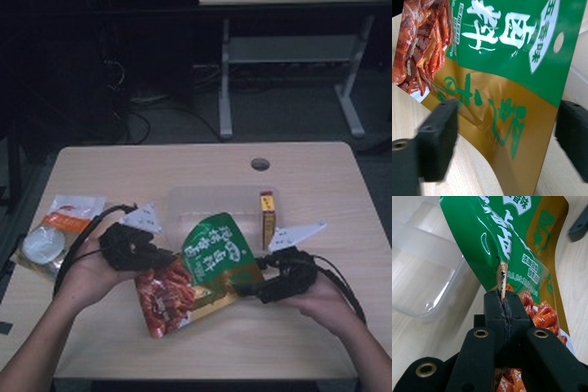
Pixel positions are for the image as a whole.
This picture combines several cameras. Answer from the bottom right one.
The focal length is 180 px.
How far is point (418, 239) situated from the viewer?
216 mm

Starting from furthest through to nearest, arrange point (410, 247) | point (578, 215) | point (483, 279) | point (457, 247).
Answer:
point (578, 215) → point (410, 247) → point (457, 247) → point (483, 279)

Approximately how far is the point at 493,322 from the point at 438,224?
25.3 centimetres

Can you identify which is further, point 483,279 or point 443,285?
point 443,285

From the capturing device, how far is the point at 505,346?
82 mm

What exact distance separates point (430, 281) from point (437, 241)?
6.2 cm

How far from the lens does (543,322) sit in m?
0.124

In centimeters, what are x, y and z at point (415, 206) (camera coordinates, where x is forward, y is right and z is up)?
(28.6, -12.4, 14.4)

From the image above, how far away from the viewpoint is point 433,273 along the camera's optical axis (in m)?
0.246

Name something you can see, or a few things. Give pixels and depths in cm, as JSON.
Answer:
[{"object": "pouch", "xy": [503, 233], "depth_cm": 11.8}]

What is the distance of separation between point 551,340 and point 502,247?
69mm

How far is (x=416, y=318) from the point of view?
0.221m

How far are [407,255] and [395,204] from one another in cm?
7.6

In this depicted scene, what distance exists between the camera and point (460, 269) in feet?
0.664

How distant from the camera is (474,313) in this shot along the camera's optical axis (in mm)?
228

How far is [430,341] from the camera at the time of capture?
212mm

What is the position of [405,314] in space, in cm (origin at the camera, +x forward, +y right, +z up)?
(22.2, -10.8, -2.7)

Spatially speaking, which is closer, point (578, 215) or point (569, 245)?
point (569, 245)
